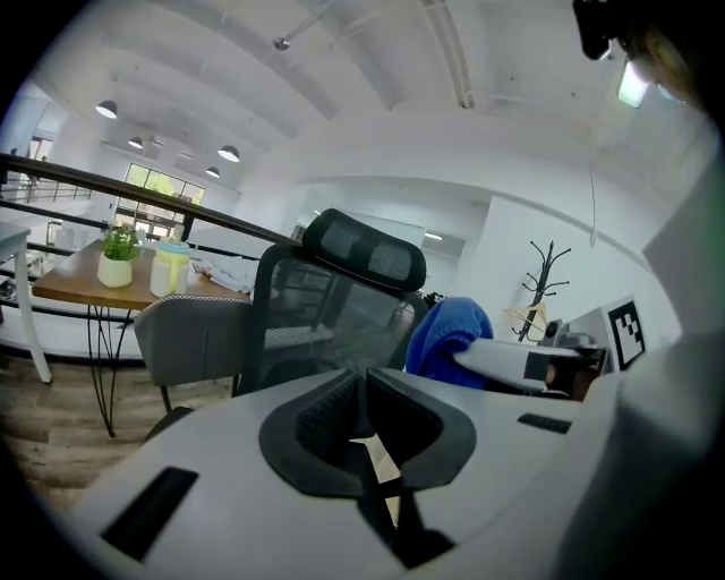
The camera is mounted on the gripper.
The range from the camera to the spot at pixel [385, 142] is 1.90 m.
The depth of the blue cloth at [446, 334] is 0.12 m.
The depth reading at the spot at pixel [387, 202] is 3.75 m.
